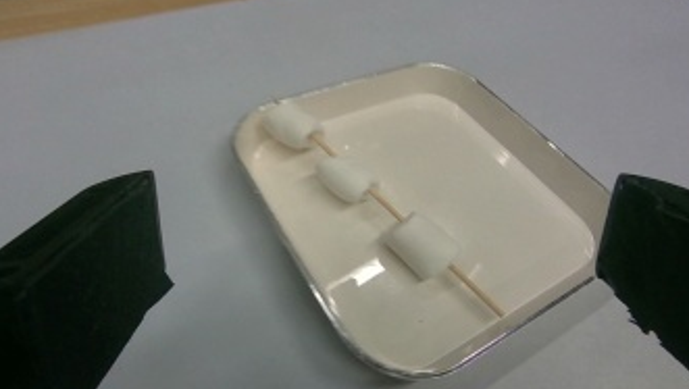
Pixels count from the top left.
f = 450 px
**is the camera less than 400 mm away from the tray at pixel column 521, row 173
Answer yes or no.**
Yes.

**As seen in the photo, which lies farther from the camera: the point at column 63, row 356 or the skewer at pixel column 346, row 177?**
skewer at pixel column 346, row 177

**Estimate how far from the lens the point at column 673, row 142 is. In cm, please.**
27.9

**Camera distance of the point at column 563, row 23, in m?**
0.361

